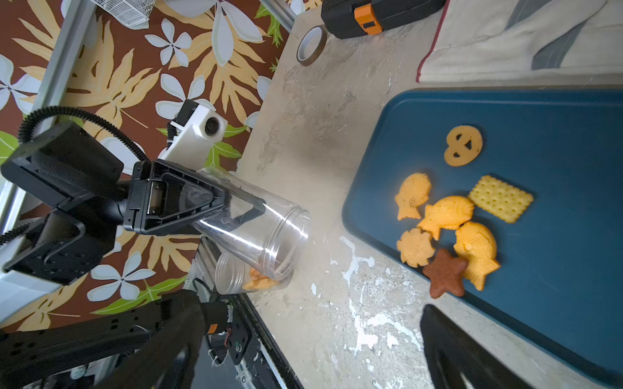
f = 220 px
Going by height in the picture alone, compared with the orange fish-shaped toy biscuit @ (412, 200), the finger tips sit lower.
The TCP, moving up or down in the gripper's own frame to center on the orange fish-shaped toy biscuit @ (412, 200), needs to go 4.7 centimetres down.
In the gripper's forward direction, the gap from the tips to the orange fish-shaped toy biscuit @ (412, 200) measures 19.0 centimetres.
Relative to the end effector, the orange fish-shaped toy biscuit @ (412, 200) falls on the right.
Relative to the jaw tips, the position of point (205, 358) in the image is lower.
